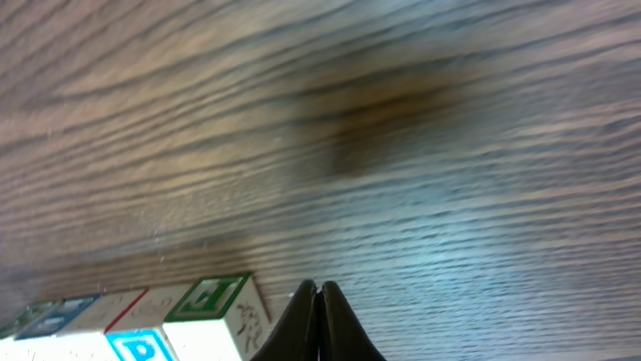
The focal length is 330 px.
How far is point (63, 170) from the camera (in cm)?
15.1
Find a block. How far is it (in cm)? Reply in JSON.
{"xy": [216, 322], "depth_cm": 12.3}
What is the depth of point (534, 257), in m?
0.119
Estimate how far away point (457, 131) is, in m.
0.110
